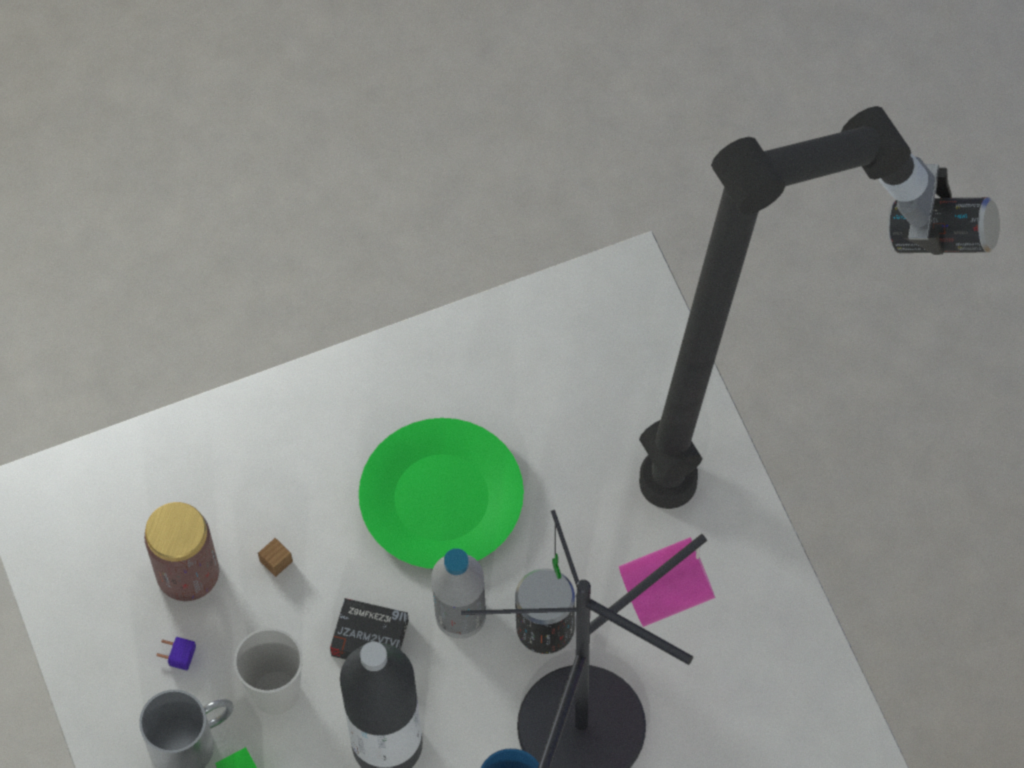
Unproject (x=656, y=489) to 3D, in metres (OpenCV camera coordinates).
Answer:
(0.184, 0.134, 3.967)

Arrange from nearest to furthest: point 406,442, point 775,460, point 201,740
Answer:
1. point 201,740
2. point 406,442
3. point 775,460

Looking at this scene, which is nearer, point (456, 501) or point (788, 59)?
point (456, 501)

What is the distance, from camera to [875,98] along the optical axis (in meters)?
5.189

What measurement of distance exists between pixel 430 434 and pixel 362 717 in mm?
500

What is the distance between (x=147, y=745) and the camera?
378.0 centimetres

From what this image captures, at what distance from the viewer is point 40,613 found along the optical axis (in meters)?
3.944

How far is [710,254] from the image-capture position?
3.485 m

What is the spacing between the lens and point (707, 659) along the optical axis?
3.903 meters

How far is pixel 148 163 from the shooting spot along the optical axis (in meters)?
5.156

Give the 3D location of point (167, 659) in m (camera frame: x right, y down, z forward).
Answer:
(-0.432, 0.345, 3.914)

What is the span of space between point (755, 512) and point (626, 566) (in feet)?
1.204

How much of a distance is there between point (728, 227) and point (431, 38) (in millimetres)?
1918

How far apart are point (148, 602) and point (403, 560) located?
327mm

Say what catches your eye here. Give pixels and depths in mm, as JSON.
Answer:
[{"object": "can", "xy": [952, 225], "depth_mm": 3707}]

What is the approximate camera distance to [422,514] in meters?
3.991

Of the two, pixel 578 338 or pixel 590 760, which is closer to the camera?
pixel 590 760

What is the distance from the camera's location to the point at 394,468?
4014 millimetres
